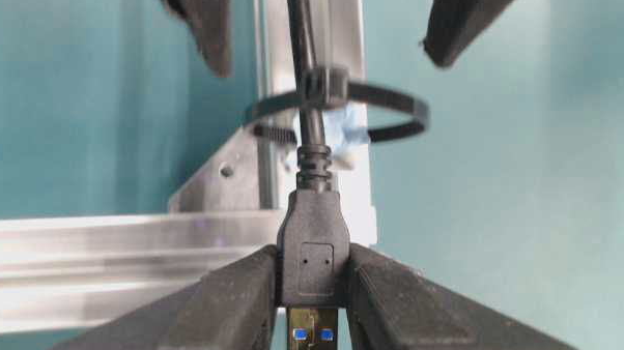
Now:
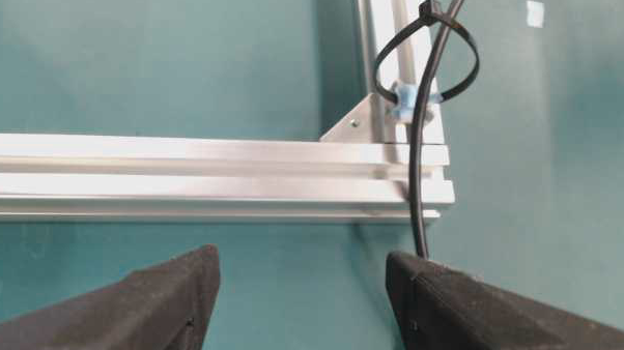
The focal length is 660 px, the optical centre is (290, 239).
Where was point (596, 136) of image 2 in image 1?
[613, 137]
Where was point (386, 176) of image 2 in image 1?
hidden
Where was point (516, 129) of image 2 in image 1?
[495, 132]
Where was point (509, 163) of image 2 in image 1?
[477, 190]
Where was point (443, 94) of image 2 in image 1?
[370, 133]
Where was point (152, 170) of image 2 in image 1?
out of view
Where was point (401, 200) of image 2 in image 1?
hidden
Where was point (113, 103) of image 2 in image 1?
out of view
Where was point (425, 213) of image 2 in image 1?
hidden
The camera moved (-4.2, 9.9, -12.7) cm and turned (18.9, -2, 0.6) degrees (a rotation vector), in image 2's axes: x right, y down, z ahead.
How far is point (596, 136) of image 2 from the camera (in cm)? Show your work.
Same point in image 1: (613, 137)
Lens distortion: small
Corrected for the turn = (613, 137) rotated by (-18.9, 2, -0.6) degrees = (643, 353)
Disparity in y = 353 - 136 = 217 px
Pixels from centre = 353 - 239 = 114 px
Depth = (focal length * move down - pixels from centre * move ahead) / disparity = (660 * 9.9 - 114 * (-12.7)) / 217 = (6534 - (-1447.8)) / 217 = 7981.8 / 217 = 36.8 cm
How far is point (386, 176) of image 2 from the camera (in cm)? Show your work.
Same point in image 1: hidden, so can't triangulate
Estimated depth ≈ 31.0 cm
